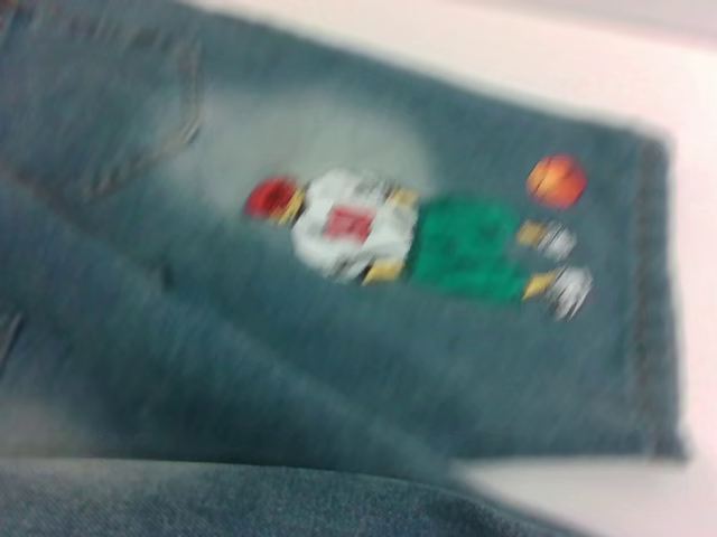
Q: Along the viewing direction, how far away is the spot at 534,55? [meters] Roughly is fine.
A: Depth: 0.39 meters.
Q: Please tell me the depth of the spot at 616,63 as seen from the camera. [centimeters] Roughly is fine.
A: About 40 centimeters from the camera.
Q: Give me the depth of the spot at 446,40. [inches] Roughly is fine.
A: Roughly 15 inches from the viewpoint.
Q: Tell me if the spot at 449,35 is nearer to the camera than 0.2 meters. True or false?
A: False.
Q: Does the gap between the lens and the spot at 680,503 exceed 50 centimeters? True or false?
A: False.
